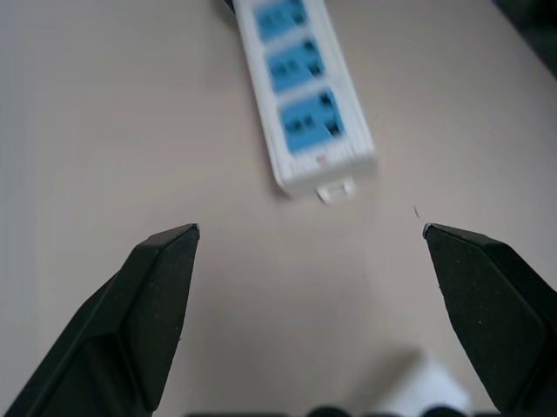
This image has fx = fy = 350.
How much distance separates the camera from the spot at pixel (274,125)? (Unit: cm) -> 20 cm
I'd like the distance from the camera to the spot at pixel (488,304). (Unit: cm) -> 7 cm
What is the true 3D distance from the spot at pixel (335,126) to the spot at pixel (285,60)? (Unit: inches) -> 2 in
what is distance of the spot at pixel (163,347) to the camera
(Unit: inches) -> 3 in
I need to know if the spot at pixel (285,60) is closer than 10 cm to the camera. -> No
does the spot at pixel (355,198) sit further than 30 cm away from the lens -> No
